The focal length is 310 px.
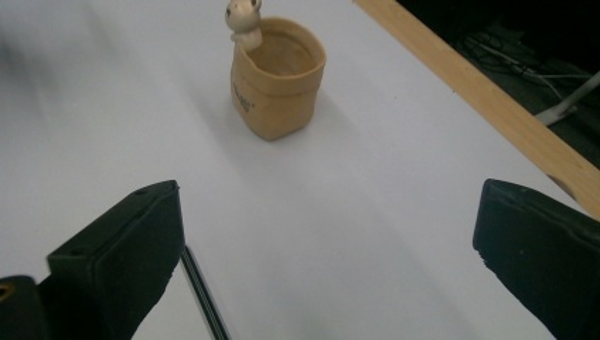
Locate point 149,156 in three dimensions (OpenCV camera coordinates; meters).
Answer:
(-0.129, -0.011, 0.263)

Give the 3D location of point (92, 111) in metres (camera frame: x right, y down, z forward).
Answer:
(-0.188, -0.053, 0.277)

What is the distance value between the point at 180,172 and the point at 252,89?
3.62 inches

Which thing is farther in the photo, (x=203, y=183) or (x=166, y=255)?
(x=203, y=183)

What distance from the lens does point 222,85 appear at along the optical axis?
32.0 centimetres

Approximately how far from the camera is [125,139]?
26.8cm

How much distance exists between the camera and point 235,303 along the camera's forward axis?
0.213 metres

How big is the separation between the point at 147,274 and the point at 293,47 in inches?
9.70

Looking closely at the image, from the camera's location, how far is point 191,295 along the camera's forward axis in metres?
0.211

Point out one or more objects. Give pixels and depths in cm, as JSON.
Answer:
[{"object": "little tan pot", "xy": [279, 78], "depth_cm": 22.8}]

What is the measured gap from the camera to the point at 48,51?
1.003 feet

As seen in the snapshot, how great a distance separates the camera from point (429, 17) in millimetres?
1545

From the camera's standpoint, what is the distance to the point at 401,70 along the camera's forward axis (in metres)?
0.378

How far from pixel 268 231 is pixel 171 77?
0.192m

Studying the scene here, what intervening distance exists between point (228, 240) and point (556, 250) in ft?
0.673

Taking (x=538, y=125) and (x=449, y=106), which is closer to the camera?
(x=449, y=106)

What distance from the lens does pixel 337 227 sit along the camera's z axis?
255 millimetres

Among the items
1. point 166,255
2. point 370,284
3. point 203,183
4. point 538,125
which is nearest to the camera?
point 166,255
